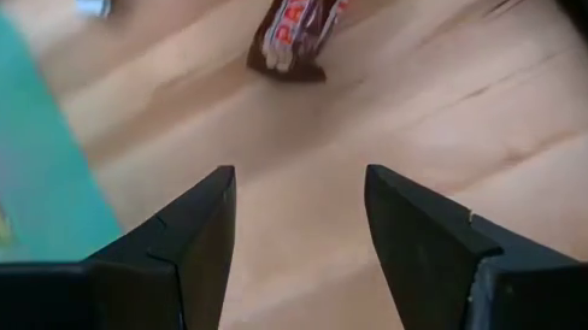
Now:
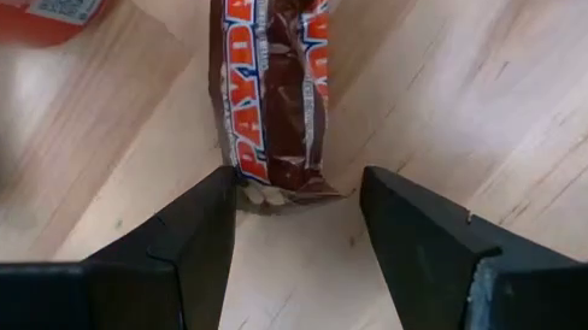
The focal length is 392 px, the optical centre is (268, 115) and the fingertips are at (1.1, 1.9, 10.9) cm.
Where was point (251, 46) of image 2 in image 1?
out of view
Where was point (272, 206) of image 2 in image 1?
[279, 73]
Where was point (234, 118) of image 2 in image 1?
[286, 9]
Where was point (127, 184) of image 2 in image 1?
[194, 36]
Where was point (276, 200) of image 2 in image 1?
[284, 65]
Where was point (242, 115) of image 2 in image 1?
[293, 8]
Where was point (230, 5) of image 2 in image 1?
out of view
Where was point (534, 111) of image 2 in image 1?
[442, 76]
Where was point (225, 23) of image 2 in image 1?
out of view
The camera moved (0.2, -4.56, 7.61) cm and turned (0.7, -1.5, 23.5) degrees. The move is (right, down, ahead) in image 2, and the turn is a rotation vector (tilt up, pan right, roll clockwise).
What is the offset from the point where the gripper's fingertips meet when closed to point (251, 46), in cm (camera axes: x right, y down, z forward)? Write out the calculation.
Same point in image 1: out of view, so can't triangulate
Estimated depth ≈ 9.2 cm
Right of the camera = (x - centre x) × depth / focal length = (251 - 268) × 9.2 / 392 = -0.4 cm
Down from the camera = (y - centre y) × depth / focal length = (46 - 115) × 9.2 / 392 = -1.6 cm
From the fingertips = (right, down, depth) - fingertips = (-0.4, -1.6, 9.2) - (1.1, 1.9, 10.9) = (-1.5, -3.5, -1.7) cm
If I closed now, would that point be between the fingertips? no
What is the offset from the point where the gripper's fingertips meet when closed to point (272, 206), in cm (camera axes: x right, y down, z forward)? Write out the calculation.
Same point in image 1: (279, 73)
Lens distortion: small
With the camera's turn undone = (279, 73) rotated by (-0.7, 1.5, -23.5) degrees = (272, 75)
Shift in y = 75 - 206 = -131 px
Pixels from centre = 75 - 115 = -40 px
Depth = (focal length × move down - pixels from centre × move ahead) / shift = (392 × (-4.56) - (-40) × 7.61) / (-131) = (-1787.52 - (-304.4)) / (-131) = -1483.12 / (-131) = 11.3 cm
Right of the camera = (x - centre x) × depth / focal length = (272 - 268) × 11.3 / 392 = 0.1 cm
Down from the camera = (y - centre y) × depth / focal length = (206 - 115) × 11.3 / 392 = 2.6 cm
From the fingertips = (right, down, depth) - fingertips = (0.1, 2.6, 11.3) - (1.1, 1.9, 10.9) = (-1.0, 0.7, 0.4) cm
If I closed now, would that point be between the fingertips? yes
